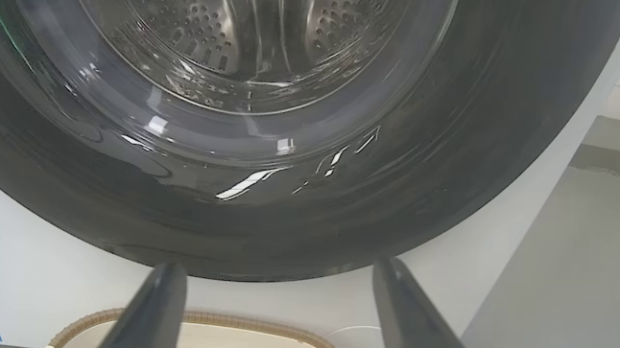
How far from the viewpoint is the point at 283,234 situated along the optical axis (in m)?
0.380

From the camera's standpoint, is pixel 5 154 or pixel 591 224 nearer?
pixel 5 154

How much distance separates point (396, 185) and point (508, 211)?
0.126 metres

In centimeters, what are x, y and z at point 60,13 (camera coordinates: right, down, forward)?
(-17.2, -11.1, 32.7)

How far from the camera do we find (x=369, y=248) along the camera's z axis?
0.383 metres

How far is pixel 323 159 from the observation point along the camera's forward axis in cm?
37.5

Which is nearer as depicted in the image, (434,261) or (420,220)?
(420,220)

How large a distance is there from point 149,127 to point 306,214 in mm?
140

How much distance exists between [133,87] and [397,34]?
0.657 feet

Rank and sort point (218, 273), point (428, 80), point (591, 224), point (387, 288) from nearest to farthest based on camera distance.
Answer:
point (387, 288), point (428, 80), point (218, 273), point (591, 224)

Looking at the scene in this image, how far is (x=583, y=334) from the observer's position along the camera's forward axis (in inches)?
28.79

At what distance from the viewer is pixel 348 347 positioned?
0.526 meters

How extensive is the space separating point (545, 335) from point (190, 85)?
0.638 metres

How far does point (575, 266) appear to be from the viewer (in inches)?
34.31

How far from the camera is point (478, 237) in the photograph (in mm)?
439

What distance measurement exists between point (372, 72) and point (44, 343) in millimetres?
443

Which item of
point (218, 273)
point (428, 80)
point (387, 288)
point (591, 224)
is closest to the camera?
point (387, 288)

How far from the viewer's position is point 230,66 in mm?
377

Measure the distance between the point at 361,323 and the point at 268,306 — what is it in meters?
0.102

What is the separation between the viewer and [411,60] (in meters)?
0.338

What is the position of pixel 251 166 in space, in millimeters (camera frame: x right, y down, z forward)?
(-46, -6, 385)

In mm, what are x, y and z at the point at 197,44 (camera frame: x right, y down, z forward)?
(-86, -99, 367)
